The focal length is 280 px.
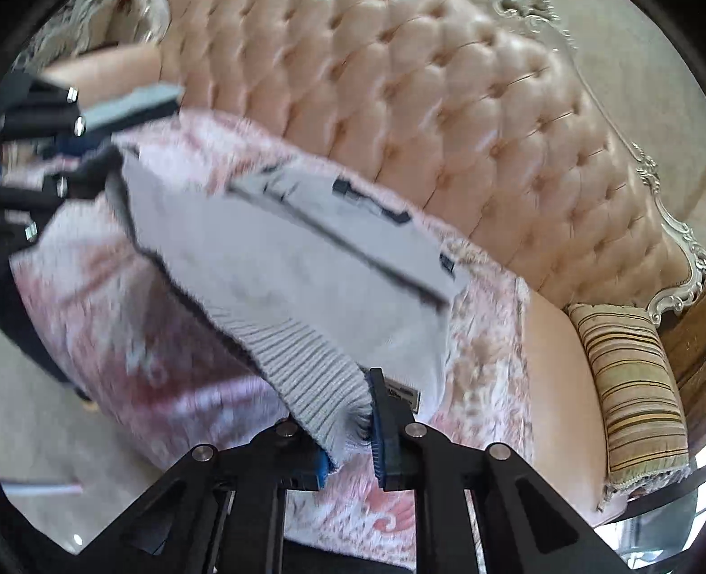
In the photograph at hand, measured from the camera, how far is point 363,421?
8.8 centimetres

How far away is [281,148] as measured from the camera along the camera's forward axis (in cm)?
53.9

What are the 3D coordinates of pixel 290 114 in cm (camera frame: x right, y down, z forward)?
(-14.7, -42.1, 56.8)

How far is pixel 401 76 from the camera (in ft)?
1.523

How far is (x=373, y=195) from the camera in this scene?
504mm

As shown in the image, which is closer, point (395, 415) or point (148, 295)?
point (395, 415)

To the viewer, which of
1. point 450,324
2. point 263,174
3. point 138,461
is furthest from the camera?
point 263,174

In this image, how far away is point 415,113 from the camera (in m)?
0.507

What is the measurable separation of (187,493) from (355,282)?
0.854 feet

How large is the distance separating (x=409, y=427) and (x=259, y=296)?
17.8cm

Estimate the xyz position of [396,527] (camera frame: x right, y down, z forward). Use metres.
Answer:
(0.038, 0.199, 0.164)

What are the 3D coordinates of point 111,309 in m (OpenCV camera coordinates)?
(-0.215, 0.016, 0.177)

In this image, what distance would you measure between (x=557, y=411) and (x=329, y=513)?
1.327ft

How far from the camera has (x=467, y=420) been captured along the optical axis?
0.773 ft

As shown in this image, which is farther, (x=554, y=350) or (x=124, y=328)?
(x=554, y=350)

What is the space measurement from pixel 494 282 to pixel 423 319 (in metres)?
0.290

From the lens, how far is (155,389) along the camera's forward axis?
0.524ft

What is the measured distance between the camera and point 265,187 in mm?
354

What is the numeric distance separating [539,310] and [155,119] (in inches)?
37.87

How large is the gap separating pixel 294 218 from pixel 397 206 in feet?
0.822

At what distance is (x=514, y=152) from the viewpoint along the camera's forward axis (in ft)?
1.622

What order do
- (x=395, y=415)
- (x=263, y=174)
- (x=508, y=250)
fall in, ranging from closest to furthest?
(x=395, y=415)
(x=263, y=174)
(x=508, y=250)
